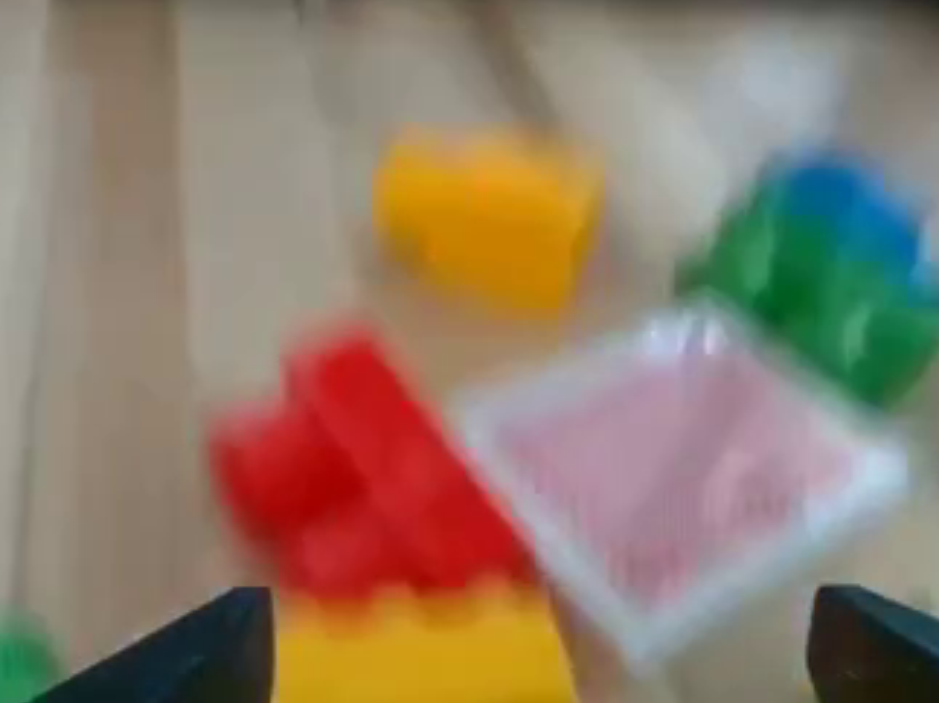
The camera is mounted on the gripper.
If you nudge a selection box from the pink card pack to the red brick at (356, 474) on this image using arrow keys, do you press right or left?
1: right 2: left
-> 2
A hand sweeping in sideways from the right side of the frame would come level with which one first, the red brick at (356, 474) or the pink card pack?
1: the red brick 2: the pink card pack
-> 2
